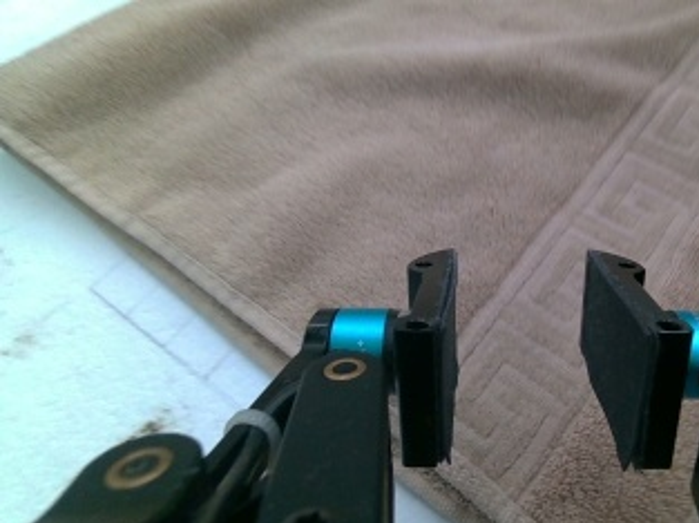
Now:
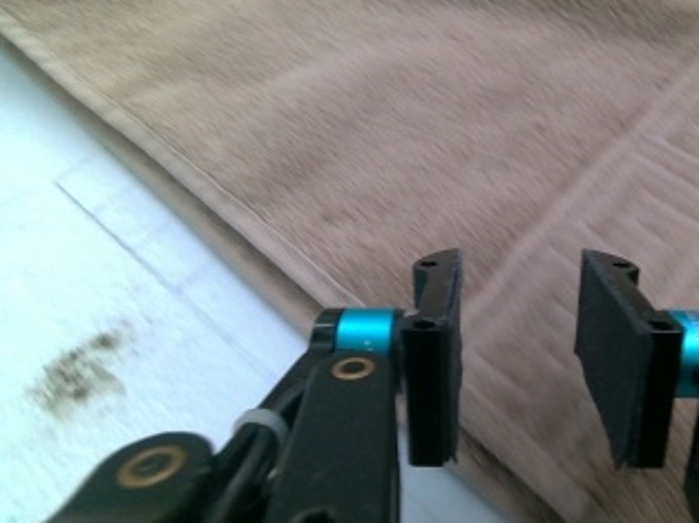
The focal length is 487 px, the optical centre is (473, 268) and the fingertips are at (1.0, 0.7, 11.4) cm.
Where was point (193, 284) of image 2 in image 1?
[217, 372]
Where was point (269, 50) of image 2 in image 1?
[258, 154]
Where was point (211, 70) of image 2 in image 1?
[210, 177]
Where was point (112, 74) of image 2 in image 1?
[128, 189]
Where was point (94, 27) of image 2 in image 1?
[108, 145]
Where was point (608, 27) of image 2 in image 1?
[546, 109]
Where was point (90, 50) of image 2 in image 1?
[107, 168]
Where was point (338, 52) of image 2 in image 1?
[317, 151]
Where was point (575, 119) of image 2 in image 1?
[519, 199]
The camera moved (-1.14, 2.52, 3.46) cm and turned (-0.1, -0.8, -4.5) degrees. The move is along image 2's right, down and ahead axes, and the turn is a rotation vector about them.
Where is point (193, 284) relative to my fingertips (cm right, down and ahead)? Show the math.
Same point in image 1: (217, 372)
Lens distortion: small
Corrected for the turn = (217, 372) rotated by (0.1, 0.8, 4.5) degrees = (218, 350)
Disparity in y = 350 - 284 = 66 px
Pixels from centre = 350 - 268 = 82 px
Depth = (focal length × move down - pixels from centre × move ahead) / disparity = (487 × 2.52 - 82 × 3.46) / 66 = (1227.24 - 283.72) / 66 = 943.52 / 66 = 14.3 cm
Right of the camera = (x - centre x) × depth / focal length = (193 - 473) × 14.3 / 487 = -8.2 cm
Down from the camera = (y - centre y) × depth / focal length = (284 - 268) × 14.3 / 487 = 0.5 cm
From the fingertips = (right, down, depth) - fingertips = (-8.2, 0.5, 14.3) - (1.0, 0.7, 11.4) = (-9.2, -0.2, 2.9) cm
Between the fingers? no
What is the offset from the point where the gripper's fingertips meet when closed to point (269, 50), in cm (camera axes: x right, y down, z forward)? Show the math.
Same point in image 1: (258, 154)
Lens distortion: small
Corrected for the turn = (258, 154) rotated by (0.1, 0.8, 4.5) degrees = (276, 138)
Disparity in y = 138 - 50 = 88 px
Pixels from centre = 138 - 268 = -130 px
Depth = (focal length × move down - pixels from centre × move ahead) / disparity = (487 × 2.52 - (-130) × 3.46) / 88 = (1227.24 - (-449.8)) / 88 = 1677.04 / 88 = 19.1 cm
Right of the camera = (x - centre x) × depth / focal length = (269 - 473) × 19.1 / 487 = -8.0 cm
Down from the camera = (y - centre y) × depth / focal length = (50 - 268) × 19.1 / 487 = -8.5 cm
From the fingertips = (right, down, depth) - fingertips = (-8.0, -8.5, 19.1) - (1.0, 0.7, 11.4) = (-9.0, -9.2, 7.7) cm
Between the fingers? no
